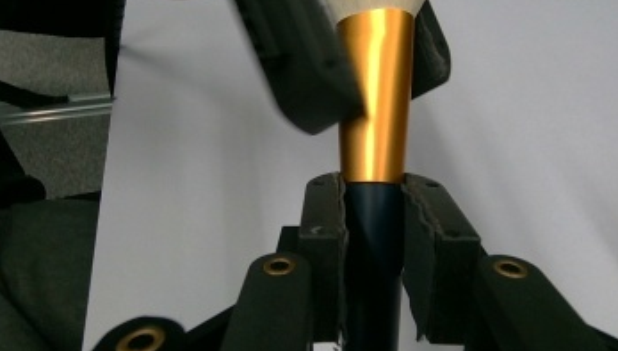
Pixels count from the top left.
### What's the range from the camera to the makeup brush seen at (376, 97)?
Somewhere near 84 millimeters.

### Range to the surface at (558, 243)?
About 210 millimeters.

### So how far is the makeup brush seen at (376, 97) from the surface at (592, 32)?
About 344 millimeters apart.

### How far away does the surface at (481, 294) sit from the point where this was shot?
It's roughly 60 millimeters from the lens.

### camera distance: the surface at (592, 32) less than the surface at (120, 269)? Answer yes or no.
No

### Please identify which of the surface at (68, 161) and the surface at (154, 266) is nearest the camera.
the surface at (154, 266)

